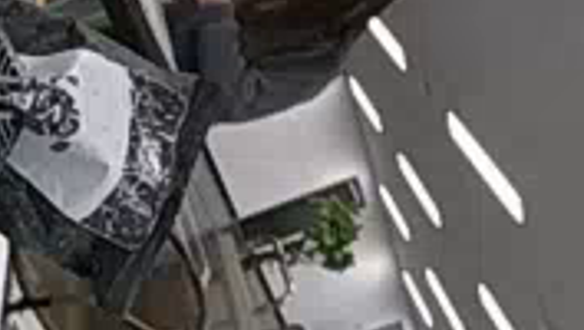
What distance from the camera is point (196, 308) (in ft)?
6.635

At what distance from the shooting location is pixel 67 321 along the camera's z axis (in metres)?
1.802

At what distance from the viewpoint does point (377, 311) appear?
34.285ft

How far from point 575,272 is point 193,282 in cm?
363.9

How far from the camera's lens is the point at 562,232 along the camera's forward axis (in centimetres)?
491.9

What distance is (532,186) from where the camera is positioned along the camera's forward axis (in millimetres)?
5112

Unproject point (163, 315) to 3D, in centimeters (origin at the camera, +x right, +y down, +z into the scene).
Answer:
(-35.6, 40.7, 199.3)

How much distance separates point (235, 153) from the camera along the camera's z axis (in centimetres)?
1023.5

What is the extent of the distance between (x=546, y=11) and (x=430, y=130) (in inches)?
125.67

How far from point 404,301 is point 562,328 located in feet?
15.773

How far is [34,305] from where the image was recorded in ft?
5.483

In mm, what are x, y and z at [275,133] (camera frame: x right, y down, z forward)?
(-251, -464, 10233)

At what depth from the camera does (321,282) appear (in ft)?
33.724

